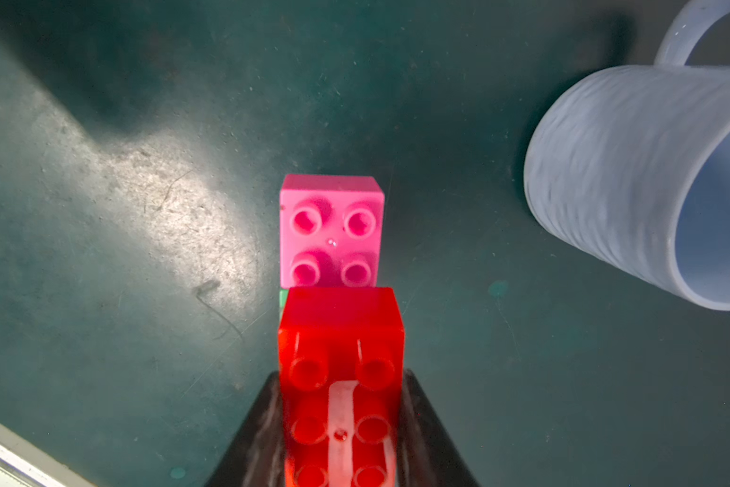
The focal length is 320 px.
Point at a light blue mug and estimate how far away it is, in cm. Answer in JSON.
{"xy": [651, 171], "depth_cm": 12.9}
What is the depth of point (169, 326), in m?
0.22
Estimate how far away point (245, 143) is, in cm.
18.8
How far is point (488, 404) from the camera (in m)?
0.26
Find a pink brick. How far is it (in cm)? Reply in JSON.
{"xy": [332, 208], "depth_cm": 9.2}
